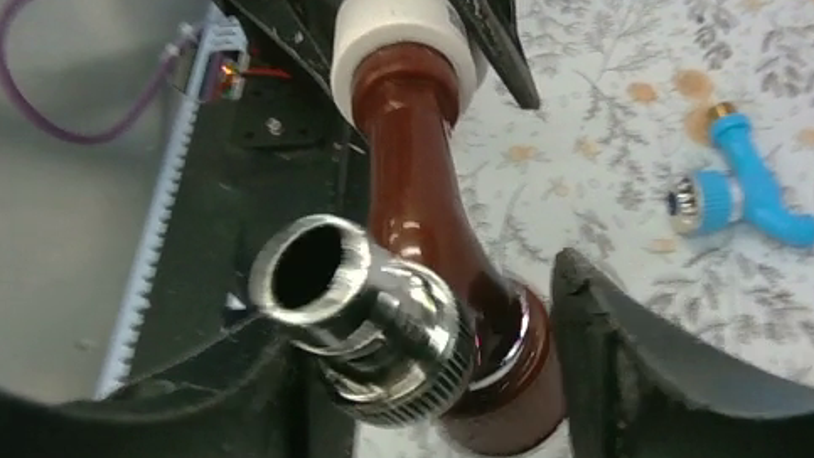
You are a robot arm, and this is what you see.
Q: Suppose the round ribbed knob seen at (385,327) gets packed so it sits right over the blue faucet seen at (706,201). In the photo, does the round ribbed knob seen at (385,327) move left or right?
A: Right
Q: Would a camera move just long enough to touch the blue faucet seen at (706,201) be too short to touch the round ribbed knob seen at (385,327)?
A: No
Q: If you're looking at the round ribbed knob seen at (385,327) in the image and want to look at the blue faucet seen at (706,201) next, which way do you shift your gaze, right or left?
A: Right
